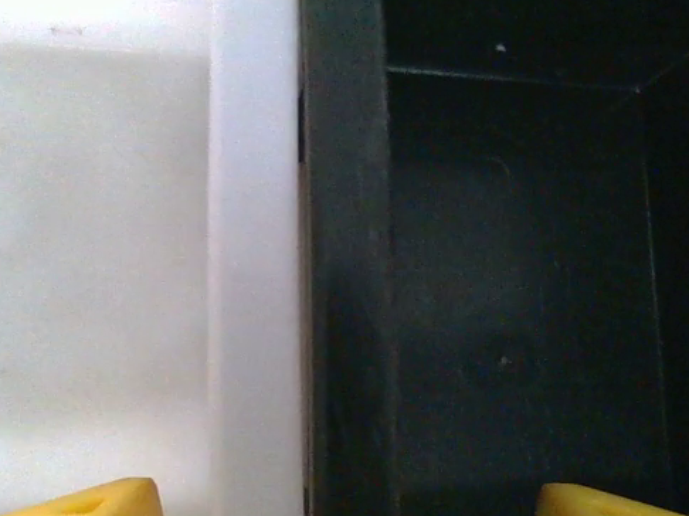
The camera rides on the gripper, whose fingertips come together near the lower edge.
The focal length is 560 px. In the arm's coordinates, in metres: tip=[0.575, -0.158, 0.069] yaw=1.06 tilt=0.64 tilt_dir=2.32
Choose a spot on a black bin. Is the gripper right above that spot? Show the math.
Black bin: pixel (346, 316)
Spot straight below the gripper: (348, 510)
Offset right in the picture ≈ -0.008 m
Offset up in the picture ≈ 0.028 m
Picture right, in the arm's axes = (cos(yaw), sin(yaw)) = (cos(1.06), sin(1.06)) = (0.489, 0.872)
Picture up, in the arm's axes = (-sin(yaw), cos(yaw)) = (-0.872, 0.489)
Move = offset right × picture right + offset up × picture up = -0.008 × (0.489, 0.872) + 0.028 × (-0.872, 0.489) = (-0.028, 0.007) m
New position = tip + move = (0.575, -0.158) + (-0.028, 0.007) = (0.547, -0.151) m
Distance to move = √((-0.028)² + 0.007²) = 0.029 m
Lined up (within 0.02 m)? 0.029 ≥ 0.02, so no
